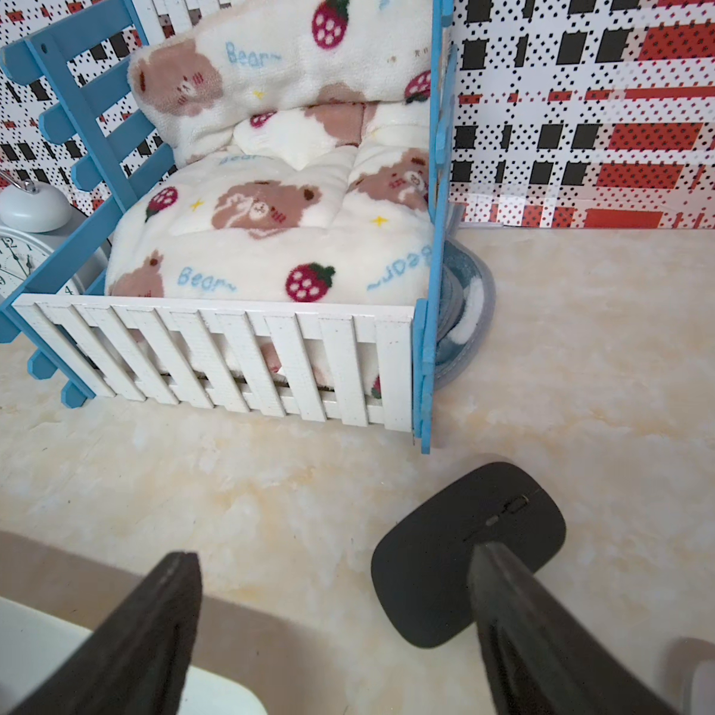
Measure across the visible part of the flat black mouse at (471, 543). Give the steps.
Real span: about 11.3 cm
Edge pixels: (385, 612), (541, 488)
Apparent span = sqrt((541 - 385)^2 + (612 - 488)^2) = 199 px
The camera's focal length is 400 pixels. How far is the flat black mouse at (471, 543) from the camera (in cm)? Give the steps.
Distance = focal length * real span / apparent span = 400 * 11.3 / 199 = 22.7 cm
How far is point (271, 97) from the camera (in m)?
0.36
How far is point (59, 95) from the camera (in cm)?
30.1
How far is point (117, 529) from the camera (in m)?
0.27
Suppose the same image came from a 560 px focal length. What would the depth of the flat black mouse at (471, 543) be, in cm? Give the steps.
Distance = focal length * real span / apparent span = 560 * 11.3 / 199 = 31.8 cm
